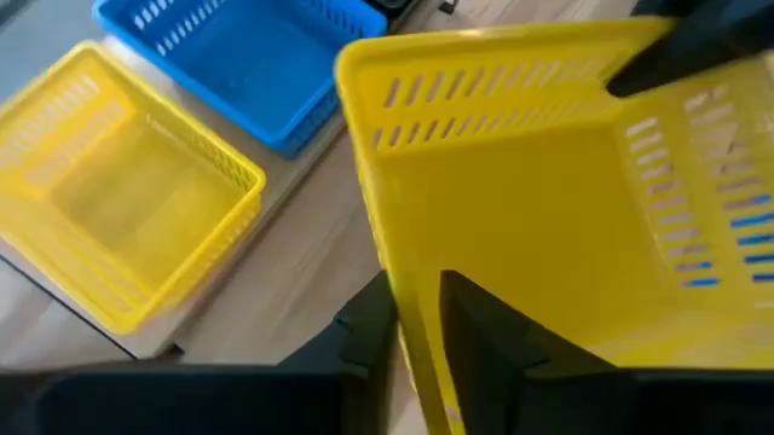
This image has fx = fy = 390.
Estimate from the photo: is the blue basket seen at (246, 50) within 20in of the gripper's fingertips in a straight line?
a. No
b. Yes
b. Yes
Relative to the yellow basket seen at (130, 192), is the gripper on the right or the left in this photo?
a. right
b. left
a. right
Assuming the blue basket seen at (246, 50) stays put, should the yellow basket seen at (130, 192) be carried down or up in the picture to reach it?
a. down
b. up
b. up
